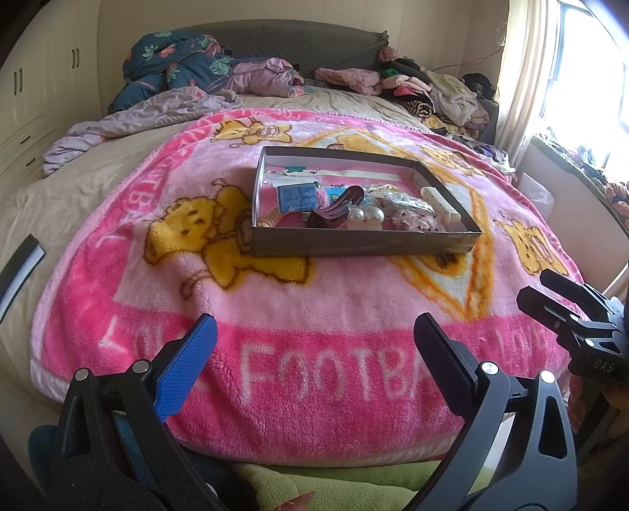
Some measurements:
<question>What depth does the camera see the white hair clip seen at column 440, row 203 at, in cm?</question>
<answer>31.7 centimeters</answer>
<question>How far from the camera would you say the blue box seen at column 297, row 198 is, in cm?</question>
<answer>26.8 centimeters</answer>
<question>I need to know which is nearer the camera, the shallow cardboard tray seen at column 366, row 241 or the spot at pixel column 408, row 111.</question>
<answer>the shallow cardboard tray seen at column 366, row 241</answer>
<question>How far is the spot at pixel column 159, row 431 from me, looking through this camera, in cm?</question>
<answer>3.9 centimeters</answer>
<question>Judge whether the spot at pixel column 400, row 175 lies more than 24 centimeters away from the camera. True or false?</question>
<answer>true</answer>
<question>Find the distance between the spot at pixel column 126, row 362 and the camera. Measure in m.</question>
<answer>0.152 meters</answer>
